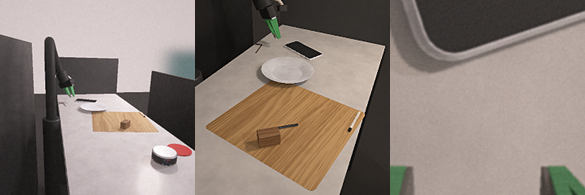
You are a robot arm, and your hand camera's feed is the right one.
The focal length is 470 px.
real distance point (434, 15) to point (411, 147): 3.8 cm
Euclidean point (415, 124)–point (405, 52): 2.1 cm
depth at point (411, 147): 13.5 cm
